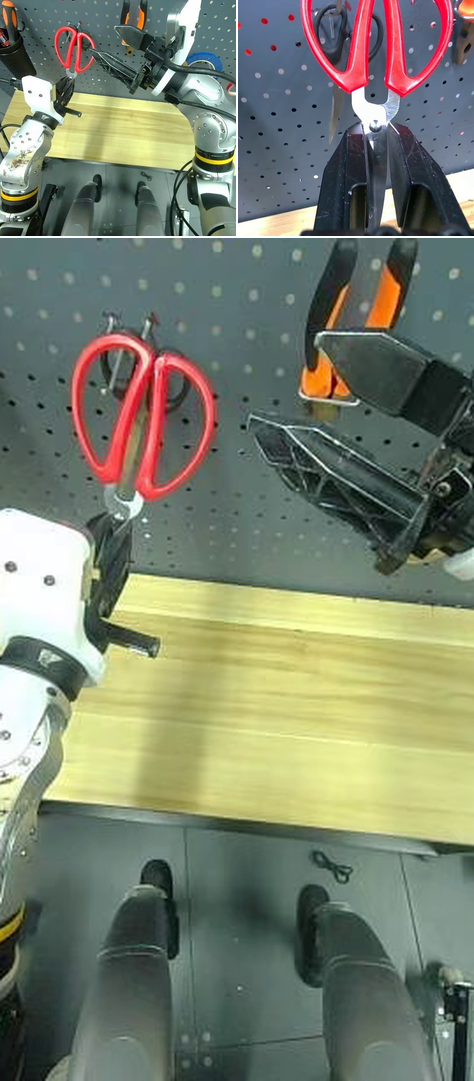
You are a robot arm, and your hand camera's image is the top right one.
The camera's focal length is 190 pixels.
What depth does the camera see the small black scissors at (330,34) at?
187 mm
How far is the spot at pixel (365,217) located from the small black scissors at (330,34)?
171 mm
Can you measure the spot at pixel (295,37) to the spot at pixel (259,179)?
211 mm
How far from the camera would you say the spot at pixel (283,87) is?
208 mm
What depth would a depth sensor at the camera report for the spot at pixel (365,217)?
64 mm
Which is at a greater distance from the camera, the spot at pixel (284,35) or the spot at pixel (392,174)?
the spot at pixel (284,35)
